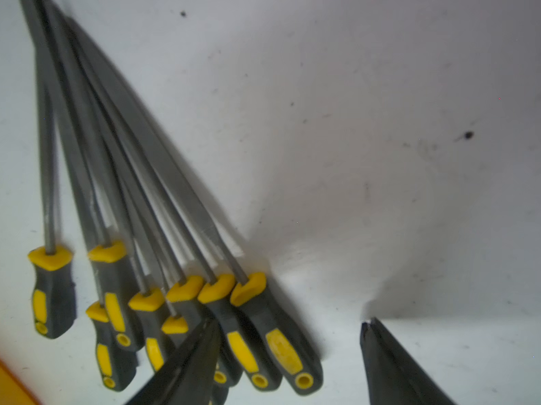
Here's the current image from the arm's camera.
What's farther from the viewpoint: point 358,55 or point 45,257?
point 45,257
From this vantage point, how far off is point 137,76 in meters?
approximately 0.09 m
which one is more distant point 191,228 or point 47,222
point 47,222
